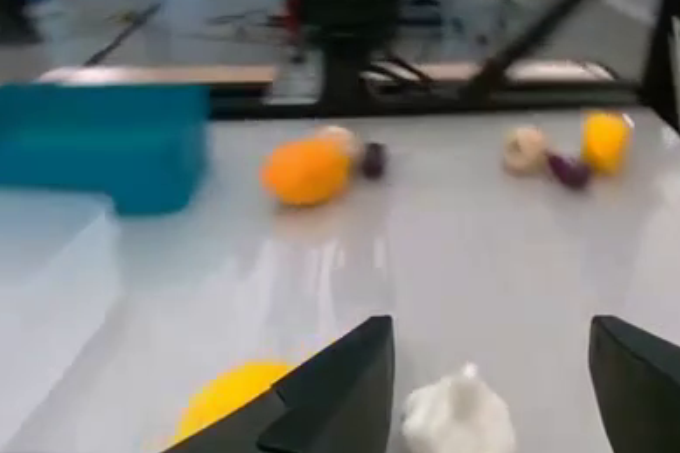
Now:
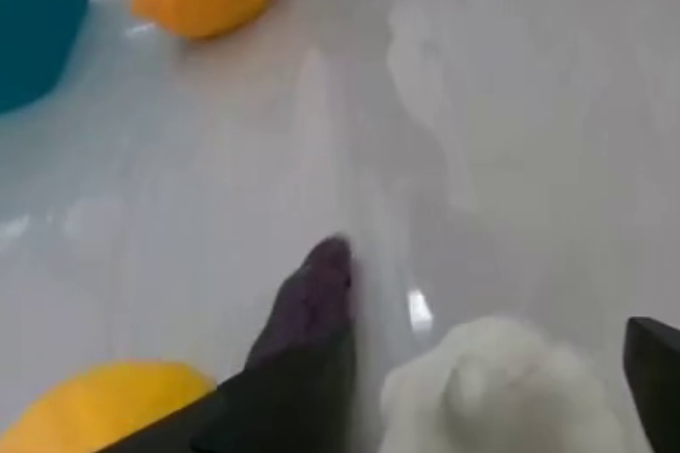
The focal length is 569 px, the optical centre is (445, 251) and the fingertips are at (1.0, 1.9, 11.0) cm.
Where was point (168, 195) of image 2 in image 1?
[264, 288]
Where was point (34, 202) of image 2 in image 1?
[170, 275]
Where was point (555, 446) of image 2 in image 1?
[482, 430]
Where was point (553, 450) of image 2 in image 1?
[485, 431]
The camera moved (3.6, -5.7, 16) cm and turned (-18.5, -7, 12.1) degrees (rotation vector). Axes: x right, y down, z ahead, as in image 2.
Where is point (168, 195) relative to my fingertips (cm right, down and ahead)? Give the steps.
Match in image 1: (264, 288)
Lens distortion: small
With the camera's turn undone = (264, 288) rotated by (18.5, 7, -12.1) degrees = (327, 134)
Parallax in x = 327 - 168 = 159 px
Pixels from centre = 327 - 445 = -118 px
Depth = (focal length × move right - pixels from centre × move ahead) / parallax = (569 × 3.6 - (-118) × 16) / 159 = (2048.4 - (-1888)) / 159 = 3936.4 / 159 = 24.8 cm
Right of the camera = (x - centre x) × depth / focal length = (168 - 445) × 24.8 / 569 = -12.1 cm
Down from the camera = (y - centre y) × depth / focal length = (195 - 251) × 24.8 / 569 = -2.4 cm
From the fingertips = (right, down, depth) - fingertips = (-12.1, -2.4, 24.8) - (1.0, 1.9, 11.0) = (-13.1, -4.3, 13.8) cm
Would closing now pinch that exact spot? no
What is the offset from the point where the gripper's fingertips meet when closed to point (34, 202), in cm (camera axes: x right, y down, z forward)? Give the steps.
Match in image 1: (170, 275)
Lens distortion: small
With the camera's turn undone = (170, 275) rotated by (18.5, 7, -12.1) degrees = (238, 141)
Parallax in x = 238 - 34 = 204 px
Pixels from centre = 238 - 445 = -207 px
Depth = (focal length × move right - pixels from centre × move ahead) / parallax = (569 × 3.6 - (-207) × 16) / 204 = (2048.4 - (-3312)) / 204 = 5360.4 / 204 = 26.3 cm
Right of the camera ≈ -19.3 cm
Down from the camera ≈ -2.3 cm
From the fingertips = (right, down, depth) - fingertips = (-19.3, -2.3, 26.3) - (1.0, 1.9, 11.0) = (-20.3, -4.2, 15.3) cm
Would closing now pinch that exact spot? no
